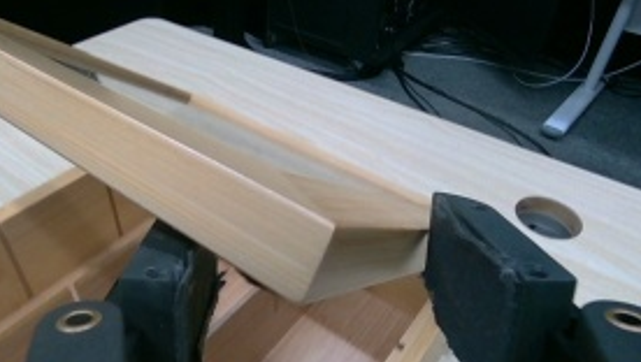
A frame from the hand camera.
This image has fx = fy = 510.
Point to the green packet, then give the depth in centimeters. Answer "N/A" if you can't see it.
N/A
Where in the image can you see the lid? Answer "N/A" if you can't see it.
(300, 233)
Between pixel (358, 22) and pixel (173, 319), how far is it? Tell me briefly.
180.6 cm
